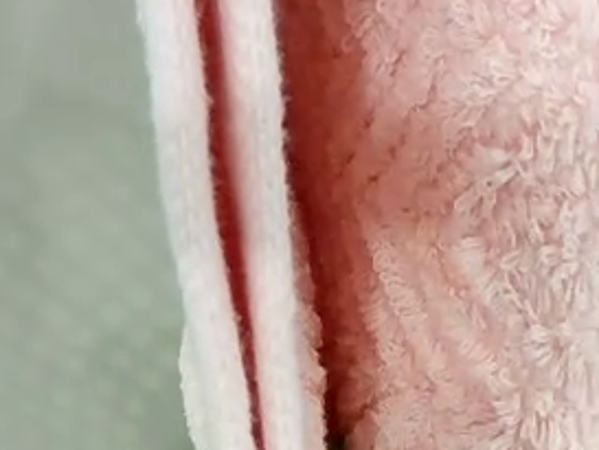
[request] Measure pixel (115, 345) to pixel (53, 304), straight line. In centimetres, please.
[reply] 4.7
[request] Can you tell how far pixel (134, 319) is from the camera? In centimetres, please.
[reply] 48.3
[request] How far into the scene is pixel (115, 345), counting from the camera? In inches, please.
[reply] 19.1
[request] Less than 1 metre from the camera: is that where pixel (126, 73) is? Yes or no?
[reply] Yes
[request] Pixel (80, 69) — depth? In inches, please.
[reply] 17.5
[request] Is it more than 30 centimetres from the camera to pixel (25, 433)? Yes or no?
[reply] Yes
